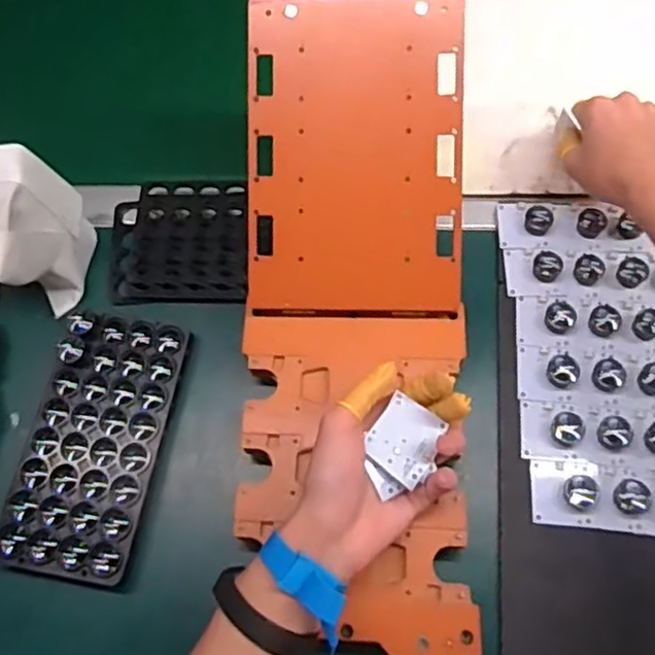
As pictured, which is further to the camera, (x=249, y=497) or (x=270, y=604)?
(x=249, y=497)

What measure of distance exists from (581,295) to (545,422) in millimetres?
112

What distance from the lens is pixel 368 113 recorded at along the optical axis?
49.5cm

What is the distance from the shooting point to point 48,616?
49.9 cm

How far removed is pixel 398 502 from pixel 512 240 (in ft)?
0.823

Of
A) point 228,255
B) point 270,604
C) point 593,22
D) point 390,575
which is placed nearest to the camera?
point 270,604

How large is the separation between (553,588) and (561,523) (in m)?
0.044

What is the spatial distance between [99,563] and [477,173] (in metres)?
0.436

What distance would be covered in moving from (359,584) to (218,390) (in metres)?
0.181

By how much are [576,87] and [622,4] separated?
116 mm

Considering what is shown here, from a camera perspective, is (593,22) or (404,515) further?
(593,22)

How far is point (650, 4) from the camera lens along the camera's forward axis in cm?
65.8

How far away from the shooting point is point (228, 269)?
57.9 centimetres

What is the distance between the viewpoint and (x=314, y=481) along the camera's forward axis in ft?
1.382

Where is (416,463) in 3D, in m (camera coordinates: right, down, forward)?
(0.058, 0.088, 0.449)

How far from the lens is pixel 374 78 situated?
0.492 m

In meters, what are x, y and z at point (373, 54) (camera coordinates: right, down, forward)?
(0.034, -0.203, 0.491)

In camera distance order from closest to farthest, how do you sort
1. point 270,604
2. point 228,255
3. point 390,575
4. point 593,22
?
point 270,604 < point 390,575 < point 228,255 < point 593,22

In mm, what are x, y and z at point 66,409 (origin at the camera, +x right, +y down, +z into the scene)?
(-200, 62, 521)

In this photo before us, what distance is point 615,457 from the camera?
1.660ft

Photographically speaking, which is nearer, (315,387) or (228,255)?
(315,387)

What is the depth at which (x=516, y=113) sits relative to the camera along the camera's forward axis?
2.019ft

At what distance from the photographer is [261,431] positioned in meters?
0.502
